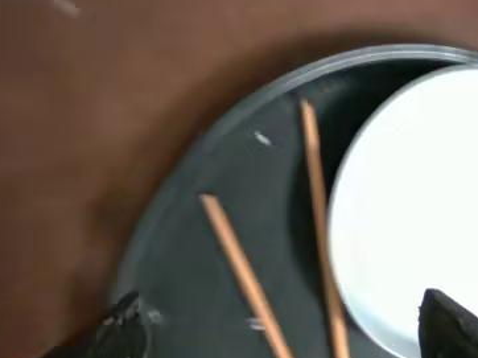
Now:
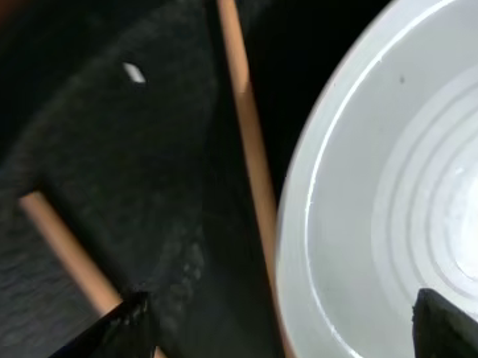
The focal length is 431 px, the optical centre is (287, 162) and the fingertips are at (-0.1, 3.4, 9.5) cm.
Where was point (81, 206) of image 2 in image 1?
[231, 203]
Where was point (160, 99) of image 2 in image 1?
[274, 152]
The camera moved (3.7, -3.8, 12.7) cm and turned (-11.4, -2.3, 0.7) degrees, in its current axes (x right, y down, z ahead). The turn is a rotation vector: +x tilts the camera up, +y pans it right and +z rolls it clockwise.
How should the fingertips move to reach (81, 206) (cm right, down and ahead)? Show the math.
Same point in image 1: (231, 203)
Lens distortion: small
Without the rotation = (231, 203) rotated by (11.4, 2.3, -0.7) degrees = (249, 118)
Parallax in x = 249 - 81 = 168 px
Pixels from centre = 249 - 287 = -38 px
Depth = (focal length * move right - pixels from centre * move ahead) / parallax = (431 * 3.7 - (-38) * 12.7) / 168 = (1594.7 - (-482.6)) / 168 = 2077.3 / 168 = 12.4 cm
Right of the camera = (x - centre x) * depth / focal length = (81 - 287) * 12.4 / 431 = -5.9 cm
Down from the camera = (y - centre y) * depth / focal length = (206 - 162) * 12.4 / 431 = 1.3 cm
Offset = (right, down, depth) - fingertips = (-5.9, 1.3, 12.4) - (-0.1, 3.4, 9.5) = (-5.8, -2.1, 2.9) cm
Would closing now pinch that exact spot? no
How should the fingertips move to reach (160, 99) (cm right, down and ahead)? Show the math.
Same point in image 1: (274, 152)
Lens distortion: small
Without the rotation = (274, 152) rotated by (11.4, 2.3, -0.7) degrees = (291, 65)
Parallax in x = 291 - 160 = 131 px
Pixels from centre = 291 - 287 = 4 px
Depth = (focal length * move right - pixels from centre * move ahead) / parallax = (431 * 3.7 - 4 * 12.7) / 131 = (1594.7 - 50.8) / 131 = 1543.9 / 131 = 11.8 cm
Right of the camera = (x - centre x) * depth / focal length = (160 - 287) * 11.8 / 431 = -3.5 cm
Down from the camera = (y - centre y) * depth / focal length = (99 - 162) * 11.8 / 431 = -1.7 cm
Offset = (right, down, depth) - fingertips = (-3.5, -1.7, 11.8) - (-0.1, 3.4, 9.5) = (-3.4, -5.1, 2.3) cm
Would closing now pinch that exact spot? no
